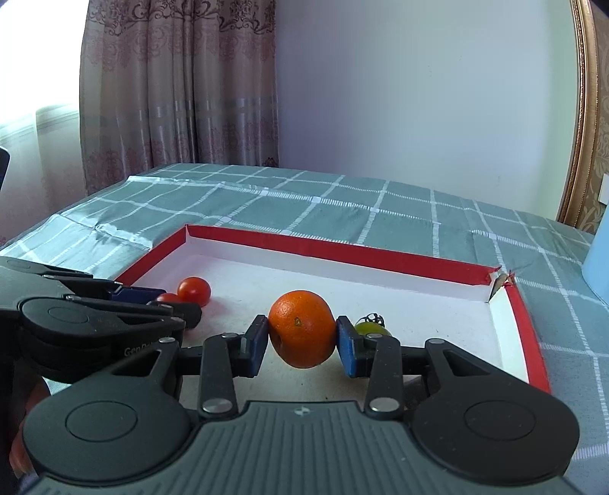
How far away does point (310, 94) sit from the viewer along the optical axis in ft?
3.555

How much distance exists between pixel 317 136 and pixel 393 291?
1064mm

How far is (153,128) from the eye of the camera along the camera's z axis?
31.42 inches

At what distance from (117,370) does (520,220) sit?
57.1cm

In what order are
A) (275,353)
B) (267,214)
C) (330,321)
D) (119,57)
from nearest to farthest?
(330,321), (275,353), (267,214), (119,57)

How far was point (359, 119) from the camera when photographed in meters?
1.014

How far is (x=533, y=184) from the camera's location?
69.7cm

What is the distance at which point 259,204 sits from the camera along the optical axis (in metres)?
0.421

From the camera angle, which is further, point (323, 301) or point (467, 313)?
point (467, 313)

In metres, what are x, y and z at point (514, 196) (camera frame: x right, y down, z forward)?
(0.732, -0.196, 0.762)

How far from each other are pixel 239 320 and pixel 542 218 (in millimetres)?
593

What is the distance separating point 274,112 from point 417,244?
1132 millimetres

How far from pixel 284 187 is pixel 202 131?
678 mm

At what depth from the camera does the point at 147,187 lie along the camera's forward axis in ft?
1.690

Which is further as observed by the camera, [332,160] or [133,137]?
[332,160]

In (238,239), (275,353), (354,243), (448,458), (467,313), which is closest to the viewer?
(448,458)

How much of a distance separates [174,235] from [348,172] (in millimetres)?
988

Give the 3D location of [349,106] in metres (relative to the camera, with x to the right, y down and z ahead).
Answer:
(0.190, -0.581, 1.010)

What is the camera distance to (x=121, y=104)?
72.5 cm

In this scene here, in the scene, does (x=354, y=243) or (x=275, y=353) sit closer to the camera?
(x=275, y=353)

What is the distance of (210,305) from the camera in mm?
226

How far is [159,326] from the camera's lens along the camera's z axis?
4.49 inches

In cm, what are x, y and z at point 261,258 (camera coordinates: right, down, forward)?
(-3.8, 0.5, 27.1)
